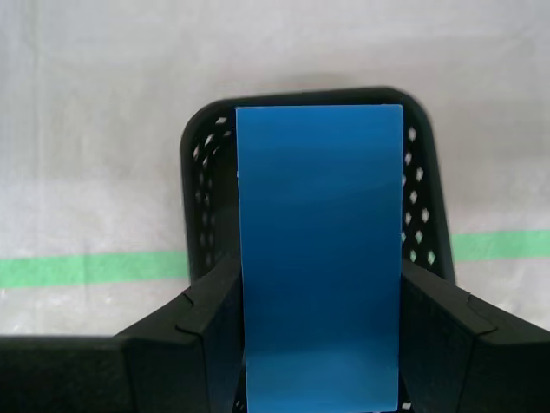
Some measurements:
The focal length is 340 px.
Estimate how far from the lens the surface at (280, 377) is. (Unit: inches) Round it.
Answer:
Around 3 in.
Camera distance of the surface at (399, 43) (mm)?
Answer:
Around 241 mm.
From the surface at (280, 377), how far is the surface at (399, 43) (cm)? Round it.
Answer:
Around 24 cm.
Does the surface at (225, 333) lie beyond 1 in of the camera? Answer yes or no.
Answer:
Yes.
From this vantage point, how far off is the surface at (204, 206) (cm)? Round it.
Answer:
Around 20 cm.
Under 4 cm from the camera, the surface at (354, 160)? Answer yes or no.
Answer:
No.
